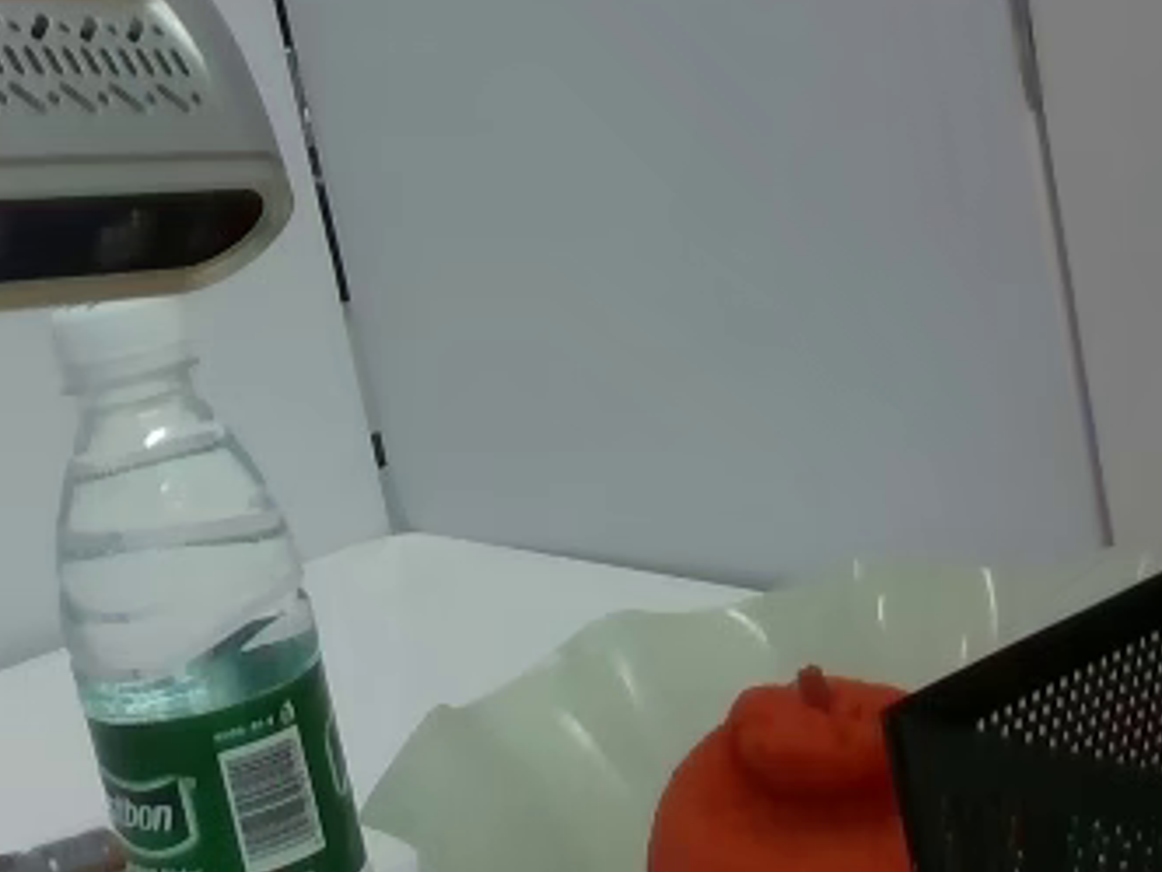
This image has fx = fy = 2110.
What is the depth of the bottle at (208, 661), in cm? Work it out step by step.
True size ~ 5.8 cm
Opposite edges: (83, 693), (317, 634)
Apparent size = sqrt((317 - 83)**2 + (693 - 634)**2) = 241 px
Distance from the camera = focal length * true size / apparent size = 2110 * 5.8 / 241 = 50.8 cm
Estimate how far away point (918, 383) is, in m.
0.685
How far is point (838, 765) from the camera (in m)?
0.439
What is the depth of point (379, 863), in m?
0.601
